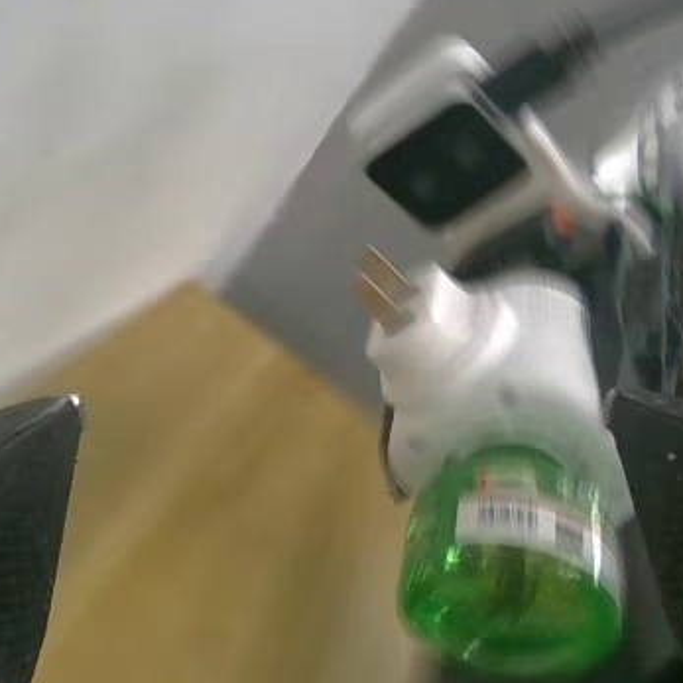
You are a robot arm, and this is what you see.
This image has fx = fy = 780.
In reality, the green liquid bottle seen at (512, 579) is 4.2 cm wide.
